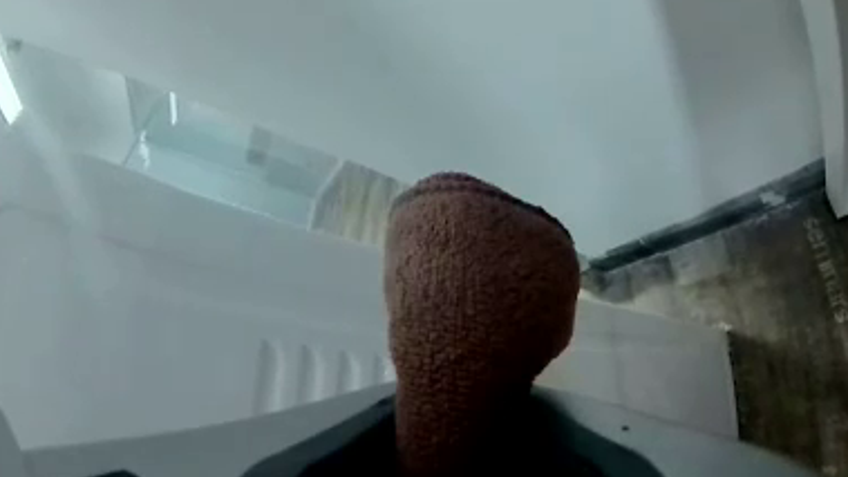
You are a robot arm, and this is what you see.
The physical length of the reddish-brown knitted cloth comes to roughly 6.0 cm.
